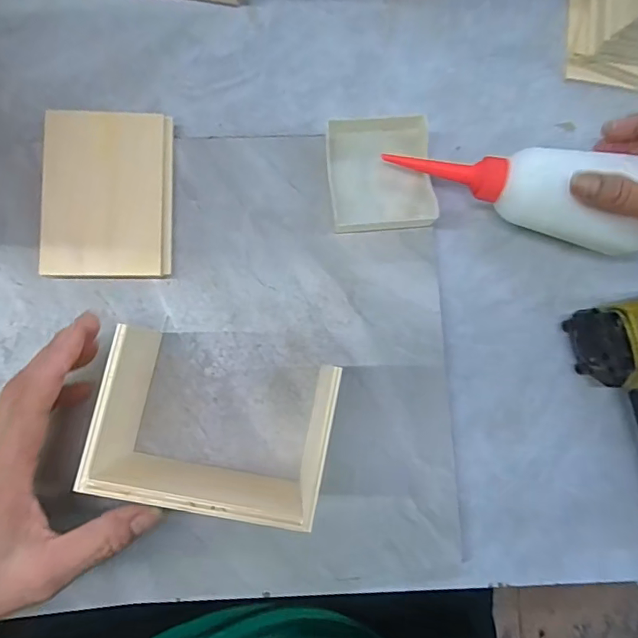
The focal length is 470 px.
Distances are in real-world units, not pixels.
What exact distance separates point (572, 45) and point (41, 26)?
38.7cm

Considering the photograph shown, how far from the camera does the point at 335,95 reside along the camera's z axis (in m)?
0.346

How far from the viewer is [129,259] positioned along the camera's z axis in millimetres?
303

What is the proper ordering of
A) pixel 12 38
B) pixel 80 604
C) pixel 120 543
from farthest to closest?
pixel 12 38
pixel 80 604
pixel 120 543

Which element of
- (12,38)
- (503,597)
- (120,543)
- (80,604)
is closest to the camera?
(120,543)

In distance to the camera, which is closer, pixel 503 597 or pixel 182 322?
pixel 182 322

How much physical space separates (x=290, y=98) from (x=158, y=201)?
0.124m

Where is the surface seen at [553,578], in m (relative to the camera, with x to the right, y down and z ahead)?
(0.164, 0.181, 0.330)

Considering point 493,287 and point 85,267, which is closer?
point 85,267

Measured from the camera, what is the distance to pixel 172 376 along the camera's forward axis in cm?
30.9

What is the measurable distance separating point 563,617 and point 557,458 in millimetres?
923

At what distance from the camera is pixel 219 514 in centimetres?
23.4

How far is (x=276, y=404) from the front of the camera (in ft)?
1.031

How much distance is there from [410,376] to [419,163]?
0.144 meters

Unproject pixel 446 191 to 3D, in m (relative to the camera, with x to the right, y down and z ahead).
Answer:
(0.094, -0.094, 0.348)

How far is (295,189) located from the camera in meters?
0.330

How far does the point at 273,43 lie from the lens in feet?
1.134

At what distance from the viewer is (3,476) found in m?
0.222

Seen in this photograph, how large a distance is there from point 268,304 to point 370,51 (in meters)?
0.206

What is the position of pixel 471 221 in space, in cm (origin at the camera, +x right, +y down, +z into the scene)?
(11.2, -7.2, 34.8)

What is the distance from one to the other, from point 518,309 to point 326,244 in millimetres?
148

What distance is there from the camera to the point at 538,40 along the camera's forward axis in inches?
14.37
